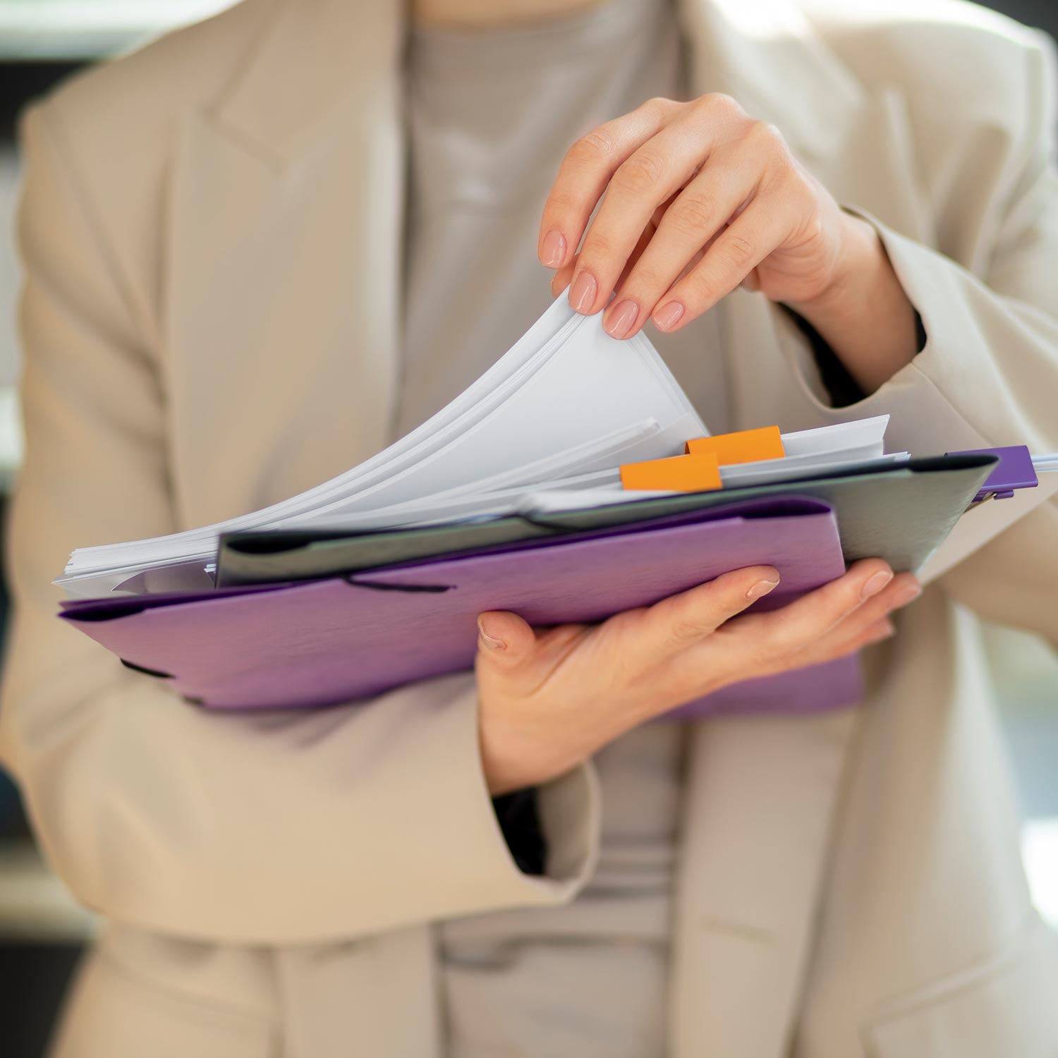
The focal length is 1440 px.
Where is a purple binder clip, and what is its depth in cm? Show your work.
Position in the image: (1005, 472)
Endpoints: (947, 454), (1035, 470)
Size in the image = sqrt((1035 - 947)^2 + (470 - 454)^2) = 89 px
True size ≈ 3.4 cm
Distance = focal length * true size / size in the image = 1440 * 3.4 / 89 = 55.0 cm
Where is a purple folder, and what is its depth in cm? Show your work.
Position in the image: (448, 605)
Endpoints: (74, 624), (842, 567)
Size in the image = sqrt((842 - 74)^2 + (624 - 567)^2) = 770 px
True size ≈ 30.4 cm
Distance = focal length * true size / size in the image = 1440 * 30.4 / 770 = 56.9 cm
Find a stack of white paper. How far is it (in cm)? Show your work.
Position in the image: (494, 456)
Endpoints: (69, 564), (882, 418)
Size in the image = sqrt((882 - 69)^2 + (564 - 418)^2) = 826 px
True size ≈ 31.7 cm
Distance = focal length * true size / size in the image = 1440 * 31.7 / 826 = 55.3 cm
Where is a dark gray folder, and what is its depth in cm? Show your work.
Position in the image: (857, 508)
Endpoints: (222, 561), (979, 487)
Size in the image = sqrt((979 - 222)^2 + (561 - 487)^2) = 761 px
True size ≈ 27.1 cm
Distance = focal length * true size / size in the image = 1440 * 27.1 / 761 = 51.3 cm
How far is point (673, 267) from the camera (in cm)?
56.9
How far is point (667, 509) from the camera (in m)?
0.509
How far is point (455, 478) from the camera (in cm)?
55.9
